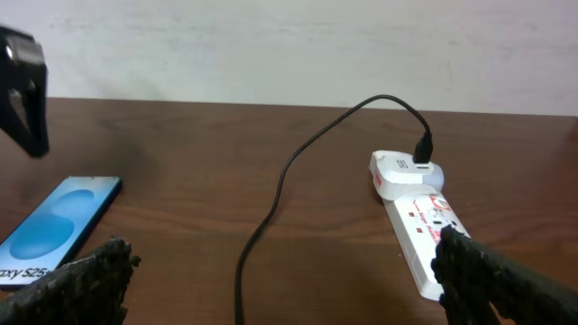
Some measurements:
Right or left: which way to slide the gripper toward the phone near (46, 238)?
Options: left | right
left
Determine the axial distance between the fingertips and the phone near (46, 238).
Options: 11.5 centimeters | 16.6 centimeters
16.6 centimeters
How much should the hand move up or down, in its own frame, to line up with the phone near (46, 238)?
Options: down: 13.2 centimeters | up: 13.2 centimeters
down: 13.2 centimeters
